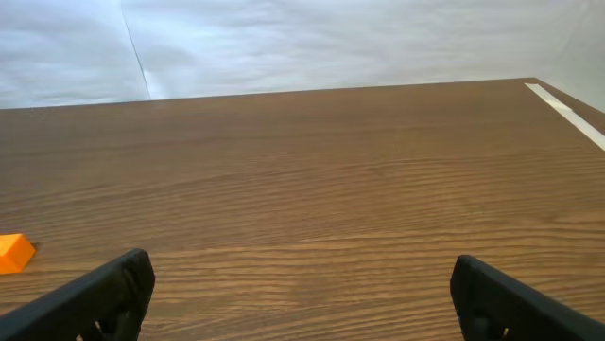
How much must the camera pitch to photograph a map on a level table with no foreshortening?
about 53°

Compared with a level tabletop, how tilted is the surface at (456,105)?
about 0°

